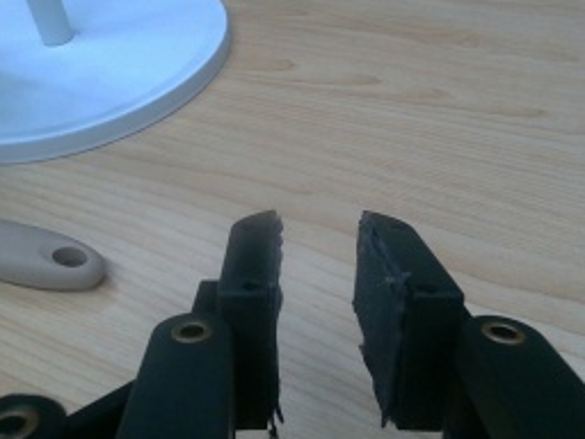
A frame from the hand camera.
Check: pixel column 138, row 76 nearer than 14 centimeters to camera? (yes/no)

no

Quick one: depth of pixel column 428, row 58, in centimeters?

28.9

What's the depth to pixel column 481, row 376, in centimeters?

6.6

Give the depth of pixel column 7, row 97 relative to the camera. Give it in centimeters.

26.2

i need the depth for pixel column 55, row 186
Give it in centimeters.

22.6

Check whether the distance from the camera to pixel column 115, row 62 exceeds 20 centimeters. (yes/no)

yes

